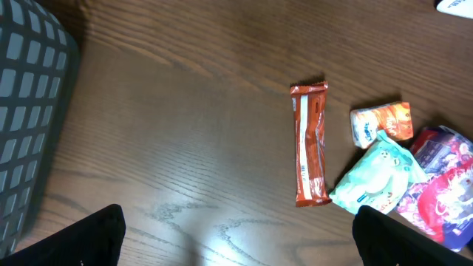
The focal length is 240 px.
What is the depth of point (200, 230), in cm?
36.7
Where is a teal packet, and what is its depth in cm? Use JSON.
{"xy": [372, 185], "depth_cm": 32.6}
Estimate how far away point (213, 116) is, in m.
0.35
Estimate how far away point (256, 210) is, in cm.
36.5
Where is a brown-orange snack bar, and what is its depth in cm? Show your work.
Pixel: (309, 95)
Opposite edges: (309, 86), (312, 206)
Span in the image = sqrt((312 - 309)^2 + (206 - 86)^2) = 120 px
Actual span ≈ 17.7 cm
Distance from the camera = focal length * actual span / span in the image = 240 * 17.7 / 120 = 35.4 cm
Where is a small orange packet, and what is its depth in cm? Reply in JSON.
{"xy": [388, 117], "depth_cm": 32.6}
